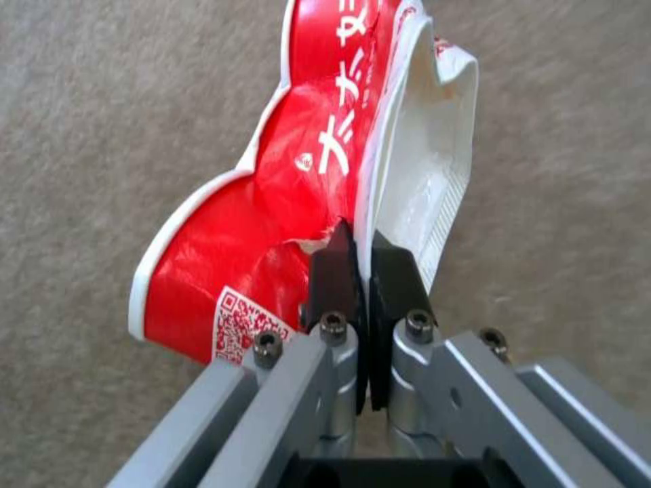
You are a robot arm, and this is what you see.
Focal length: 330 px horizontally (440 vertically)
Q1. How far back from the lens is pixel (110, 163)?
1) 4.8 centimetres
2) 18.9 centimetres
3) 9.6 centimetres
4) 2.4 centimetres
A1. 2) 18.9 centimetres

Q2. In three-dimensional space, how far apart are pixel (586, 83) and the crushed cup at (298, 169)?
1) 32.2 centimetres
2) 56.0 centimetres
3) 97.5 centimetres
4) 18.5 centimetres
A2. 4) 18.5 centimetres

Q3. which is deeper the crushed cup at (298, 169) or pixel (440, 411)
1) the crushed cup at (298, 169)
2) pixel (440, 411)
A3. 1) the crushed cup at (298, 169)

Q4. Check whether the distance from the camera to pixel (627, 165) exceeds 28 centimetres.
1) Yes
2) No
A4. 2) No

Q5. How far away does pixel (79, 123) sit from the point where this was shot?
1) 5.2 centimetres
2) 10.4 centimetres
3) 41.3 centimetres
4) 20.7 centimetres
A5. 4) 20.7 centimetres

